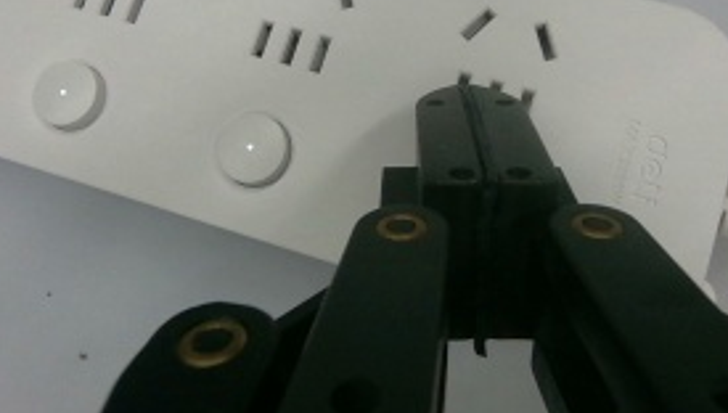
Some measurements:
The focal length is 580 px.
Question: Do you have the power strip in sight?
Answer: yes

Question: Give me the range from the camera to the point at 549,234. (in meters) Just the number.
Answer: 0.073

